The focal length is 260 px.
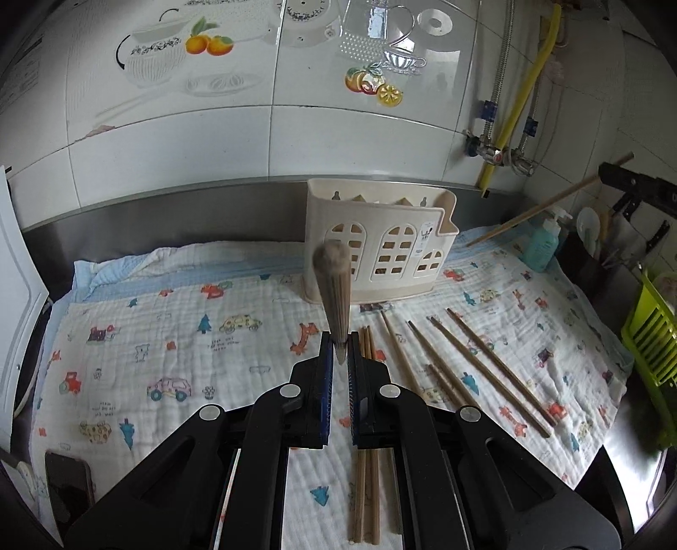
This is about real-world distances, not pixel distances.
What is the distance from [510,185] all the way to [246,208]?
0.623 metres

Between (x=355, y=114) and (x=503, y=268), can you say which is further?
(x=503, y=268)

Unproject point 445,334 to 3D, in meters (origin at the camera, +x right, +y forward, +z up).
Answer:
(0.134, 0.313, -0.079)

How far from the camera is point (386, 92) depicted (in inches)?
12.80

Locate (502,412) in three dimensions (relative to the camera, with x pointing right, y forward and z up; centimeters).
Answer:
(18.4, 22.7, -15.9)

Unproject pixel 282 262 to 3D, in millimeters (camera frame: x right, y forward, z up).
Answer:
(-87, 377, 17)

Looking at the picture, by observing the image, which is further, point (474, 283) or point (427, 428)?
point (474, 283)

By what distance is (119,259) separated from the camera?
0.290m

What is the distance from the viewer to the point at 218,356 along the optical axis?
0.245 metres

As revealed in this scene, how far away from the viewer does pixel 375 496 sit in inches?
6.23

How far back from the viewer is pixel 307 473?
0.171m

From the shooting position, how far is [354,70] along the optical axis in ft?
0.947

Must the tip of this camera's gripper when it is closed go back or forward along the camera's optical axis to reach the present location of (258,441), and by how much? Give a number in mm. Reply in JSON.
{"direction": "back", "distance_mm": 75}

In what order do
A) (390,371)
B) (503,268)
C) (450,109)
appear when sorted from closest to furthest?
(390,371)
(450,109)
(503,268)

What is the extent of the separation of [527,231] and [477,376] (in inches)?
19.14

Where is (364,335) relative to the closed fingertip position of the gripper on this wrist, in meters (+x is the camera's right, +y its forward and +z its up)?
(0.027, 0.167, -0.038)

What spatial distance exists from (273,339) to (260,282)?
95mm

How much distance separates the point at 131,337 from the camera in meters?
0.231

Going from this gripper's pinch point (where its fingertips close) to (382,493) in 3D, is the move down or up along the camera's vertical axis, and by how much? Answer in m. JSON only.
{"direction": "down", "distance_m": 0.154}

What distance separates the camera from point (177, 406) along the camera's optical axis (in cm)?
19.0

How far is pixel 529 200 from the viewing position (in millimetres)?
553

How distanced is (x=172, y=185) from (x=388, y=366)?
0.375 m

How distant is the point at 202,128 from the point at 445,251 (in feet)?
1.208

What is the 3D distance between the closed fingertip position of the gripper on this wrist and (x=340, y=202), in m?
0.152

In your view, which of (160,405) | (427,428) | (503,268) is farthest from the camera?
(503,268)

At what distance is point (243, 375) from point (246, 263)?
0.576ft

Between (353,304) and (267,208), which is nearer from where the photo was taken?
(353,304)
